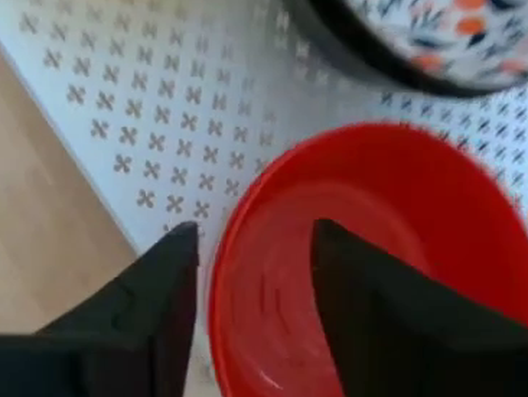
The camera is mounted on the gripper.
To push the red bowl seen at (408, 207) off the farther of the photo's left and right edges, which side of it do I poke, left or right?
Right.

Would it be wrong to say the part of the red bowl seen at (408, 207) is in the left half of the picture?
Yes.

